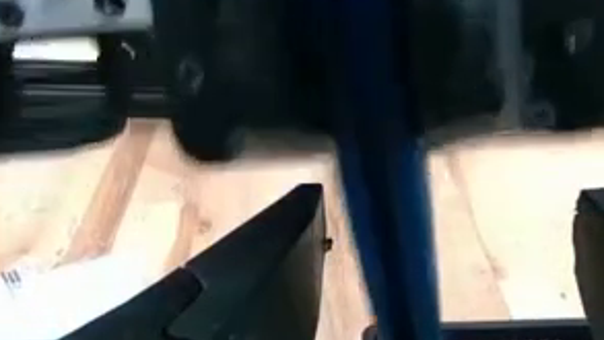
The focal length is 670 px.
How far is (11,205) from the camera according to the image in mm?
470

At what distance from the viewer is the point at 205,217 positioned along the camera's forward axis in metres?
0.462

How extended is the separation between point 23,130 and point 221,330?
10.0cm

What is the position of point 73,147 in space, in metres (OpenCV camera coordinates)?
(-0.046, -0.005, 0.144)

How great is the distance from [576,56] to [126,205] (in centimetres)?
40.4

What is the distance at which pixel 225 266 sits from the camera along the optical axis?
3.04 inches

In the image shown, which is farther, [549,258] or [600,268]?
[549,258]

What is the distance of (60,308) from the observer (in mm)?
379

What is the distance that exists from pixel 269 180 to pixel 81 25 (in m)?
0.377

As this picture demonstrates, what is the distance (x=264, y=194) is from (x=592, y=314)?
398mm

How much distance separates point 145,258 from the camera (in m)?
0.425

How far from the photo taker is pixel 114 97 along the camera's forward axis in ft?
0.481

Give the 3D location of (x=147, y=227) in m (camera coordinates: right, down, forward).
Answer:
(-0.098, 0.036, 0.452)

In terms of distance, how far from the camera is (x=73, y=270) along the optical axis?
0.408 m

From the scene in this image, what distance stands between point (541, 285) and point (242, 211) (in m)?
0.203

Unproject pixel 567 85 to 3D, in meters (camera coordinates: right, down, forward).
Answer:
(0.044, -0.014, 0.104)

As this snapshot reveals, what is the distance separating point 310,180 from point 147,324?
1.451 feet

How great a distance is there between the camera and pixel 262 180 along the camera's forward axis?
1.651ft

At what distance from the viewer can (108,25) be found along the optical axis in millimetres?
127
